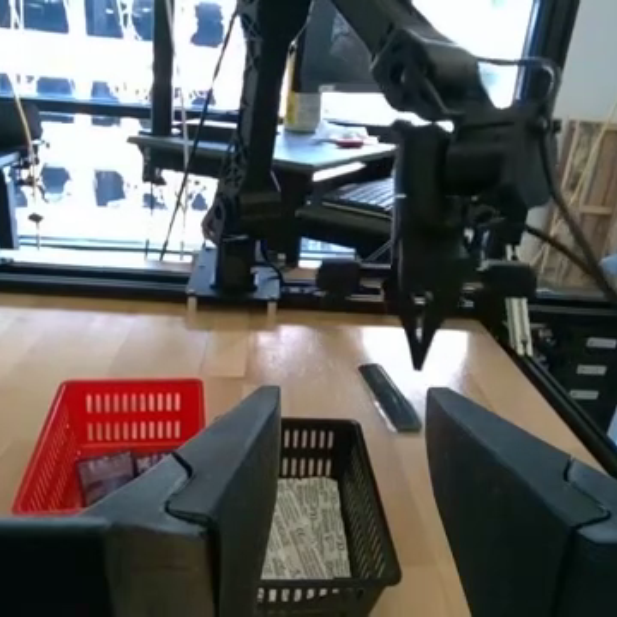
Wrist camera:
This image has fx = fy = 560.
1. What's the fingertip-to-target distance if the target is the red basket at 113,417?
38.8 cm
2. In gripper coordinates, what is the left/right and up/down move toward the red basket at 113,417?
16.4 cm left, 18.0 cm down
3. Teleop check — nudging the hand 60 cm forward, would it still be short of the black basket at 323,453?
No
